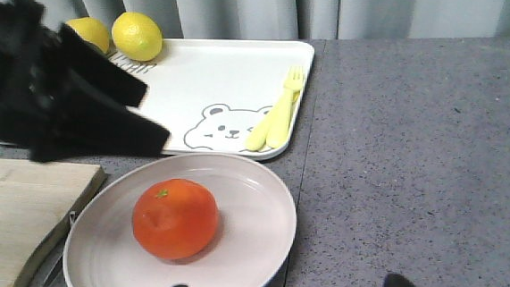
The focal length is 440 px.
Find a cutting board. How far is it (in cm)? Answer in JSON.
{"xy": [40, 193], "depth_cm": 44.7}
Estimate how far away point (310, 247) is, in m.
0.379
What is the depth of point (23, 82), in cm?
21.9
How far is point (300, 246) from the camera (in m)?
0.382
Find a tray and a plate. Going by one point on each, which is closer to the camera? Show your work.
Tray: pixel (213, 88), depth ≈ 59.2 cm
Plate: pixel (116, 280), depth ≈ 36.7 cm
Comparison: 36.7 < 59.2
Answer: plate
